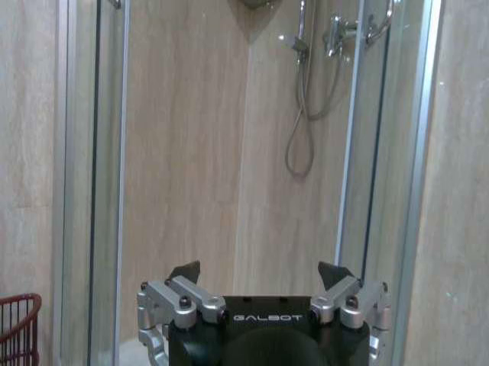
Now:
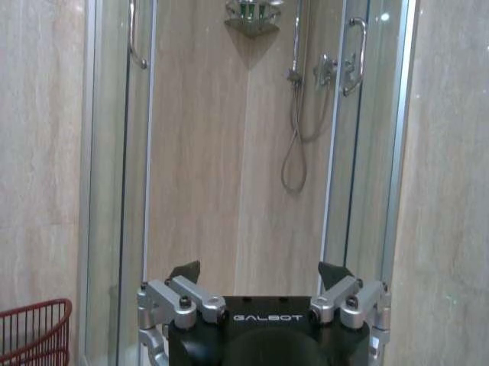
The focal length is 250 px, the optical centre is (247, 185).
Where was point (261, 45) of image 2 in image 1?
[263, 15]
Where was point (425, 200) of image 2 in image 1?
[456, 181]
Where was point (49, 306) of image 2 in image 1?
[15, 303]
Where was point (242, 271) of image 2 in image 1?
[241, 264]
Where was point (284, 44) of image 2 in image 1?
[289, 12]
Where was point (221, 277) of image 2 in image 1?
[219, 272]
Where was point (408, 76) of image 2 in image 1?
[437, 35]
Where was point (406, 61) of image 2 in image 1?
[435, 16]
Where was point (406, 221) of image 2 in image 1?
[432, 205]
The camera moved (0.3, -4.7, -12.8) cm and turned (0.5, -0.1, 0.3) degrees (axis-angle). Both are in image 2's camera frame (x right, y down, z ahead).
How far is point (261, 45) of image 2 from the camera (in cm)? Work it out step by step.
In image 1: (263, 15)
Lens distortion: small, but non-square pixels can throw off triangulation
Estimated depth ≈ 140.0 cm
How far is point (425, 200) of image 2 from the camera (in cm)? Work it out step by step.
In image 1: (456, 181)
Lens distortion: small
Without the rotation = (456, 181) rotated by (-0.5, 0.1, -0.3) degrees = (457, 182)
Parallax in x = 457 - 425 = 32 px
Pixels from centre = 457 - 247 = 210 px
Depth = (focal length * move right - pixels from centre * move ahead) / parallax = (250 * 0.3 - 210 * (-12.8)) / 32 = (75 - (-2688)) / 32 = 2763 / 32 = 86.3 cm
